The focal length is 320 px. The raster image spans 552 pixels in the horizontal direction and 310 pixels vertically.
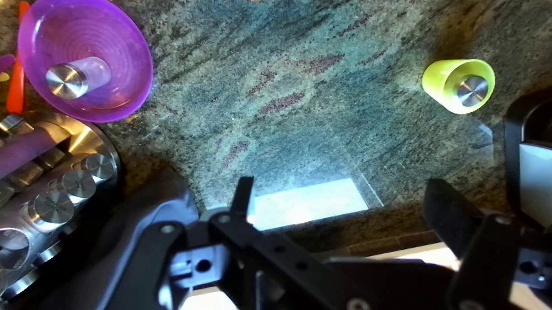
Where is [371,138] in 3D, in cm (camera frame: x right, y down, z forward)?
(16.6, -3.1, 56.2)

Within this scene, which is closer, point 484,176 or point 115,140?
point 115,140

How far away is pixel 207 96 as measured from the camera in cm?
51.5

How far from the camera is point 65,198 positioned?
1.274 ft

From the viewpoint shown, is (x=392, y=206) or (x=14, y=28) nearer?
(x=14, y=28)

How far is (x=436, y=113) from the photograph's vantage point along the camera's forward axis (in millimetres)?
550

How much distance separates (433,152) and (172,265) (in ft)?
1.898

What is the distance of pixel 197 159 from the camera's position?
0.558 meters

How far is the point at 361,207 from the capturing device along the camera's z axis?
61.8 centimetres

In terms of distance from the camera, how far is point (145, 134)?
1.753ft

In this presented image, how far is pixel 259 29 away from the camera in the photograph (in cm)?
47.9

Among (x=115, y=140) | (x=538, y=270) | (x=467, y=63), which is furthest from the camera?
(x=115, y=140)

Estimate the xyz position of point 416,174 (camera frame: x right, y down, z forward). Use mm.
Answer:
(261, 35, 596)

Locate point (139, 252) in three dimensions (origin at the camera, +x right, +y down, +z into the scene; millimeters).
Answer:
(-42, 29, 96)

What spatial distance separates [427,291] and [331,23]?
466 millimetres

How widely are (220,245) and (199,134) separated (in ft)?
1.479

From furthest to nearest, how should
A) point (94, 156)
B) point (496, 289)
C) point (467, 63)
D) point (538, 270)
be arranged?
point (94, 156) > point (467, 63) > point (538, 270) > point (496, 289)

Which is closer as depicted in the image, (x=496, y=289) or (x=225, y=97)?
(x=496, y=289)

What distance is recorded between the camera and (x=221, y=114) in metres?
0.528

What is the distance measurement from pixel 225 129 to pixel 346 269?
467 mm

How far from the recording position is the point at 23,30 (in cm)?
44.5

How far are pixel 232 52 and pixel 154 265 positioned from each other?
0.445 m
